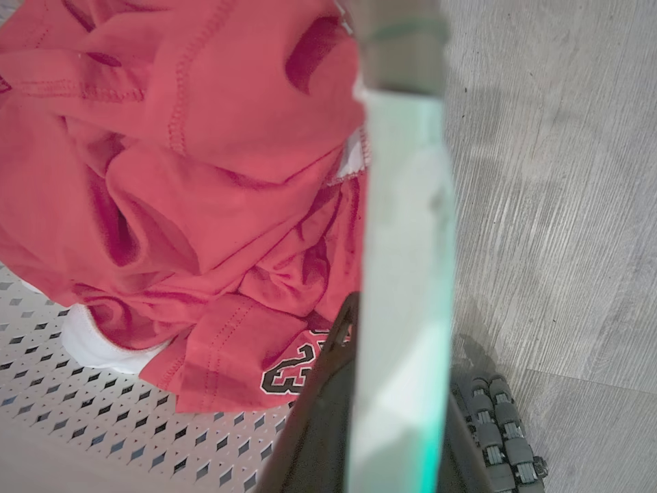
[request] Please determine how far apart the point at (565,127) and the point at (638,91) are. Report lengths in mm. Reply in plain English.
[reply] It comes to 81 mm.
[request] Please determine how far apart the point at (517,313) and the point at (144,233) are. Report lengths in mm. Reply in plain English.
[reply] It comes to 395 mm.
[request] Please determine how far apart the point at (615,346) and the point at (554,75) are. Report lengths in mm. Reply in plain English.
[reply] It comes to 325 mm.
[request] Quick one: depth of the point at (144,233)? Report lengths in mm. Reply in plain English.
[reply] 159 mm, roughly.
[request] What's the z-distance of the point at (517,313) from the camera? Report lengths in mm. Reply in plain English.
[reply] About 386 mm from the camera.
